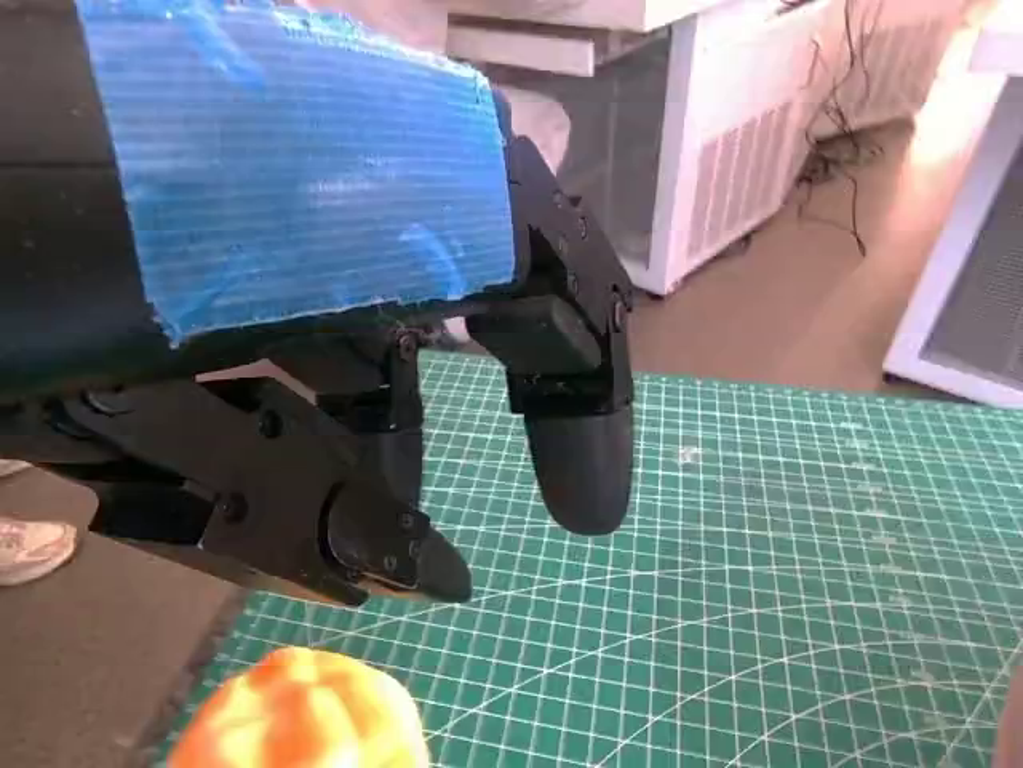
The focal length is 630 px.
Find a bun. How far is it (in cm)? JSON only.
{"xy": [296, 719], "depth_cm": 16.1}
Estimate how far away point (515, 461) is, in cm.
31.4
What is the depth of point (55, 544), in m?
0.285
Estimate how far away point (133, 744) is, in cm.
22.0
